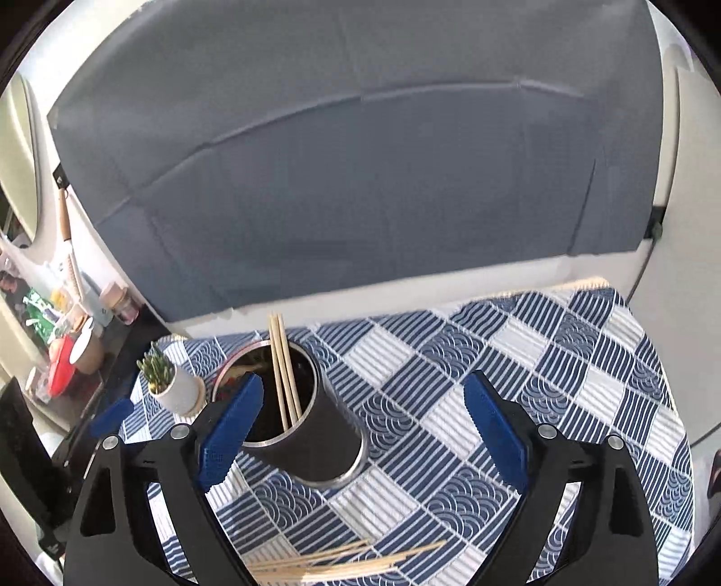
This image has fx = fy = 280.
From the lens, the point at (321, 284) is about 19 in away.
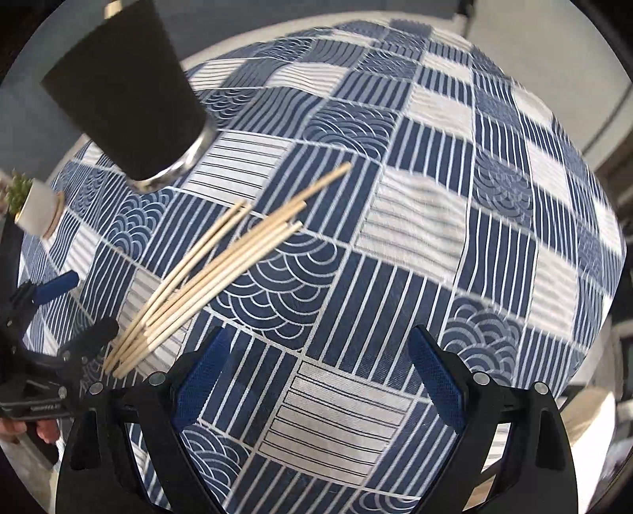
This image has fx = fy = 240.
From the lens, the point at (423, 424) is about 5 in away.
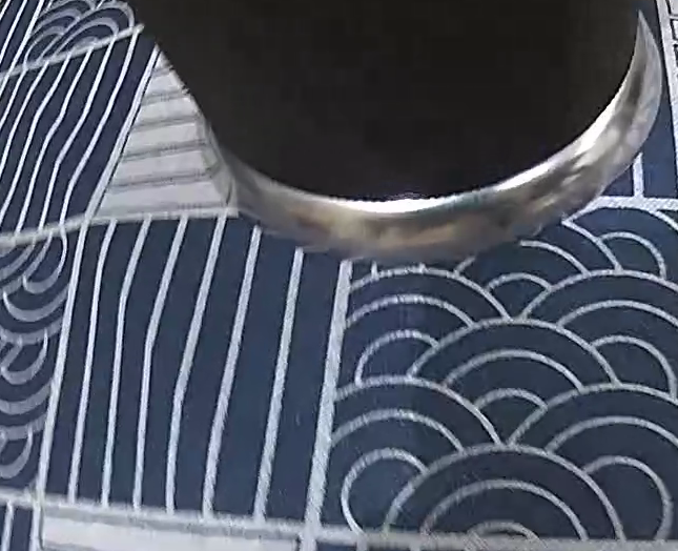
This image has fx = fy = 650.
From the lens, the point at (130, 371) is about 6 in away.
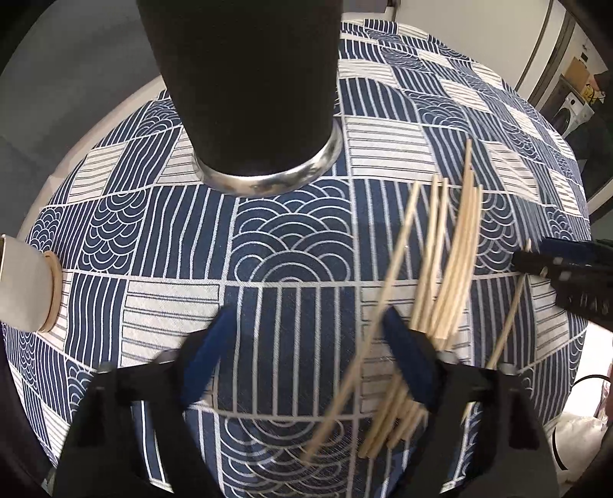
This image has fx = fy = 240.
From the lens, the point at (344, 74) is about 8 in away.
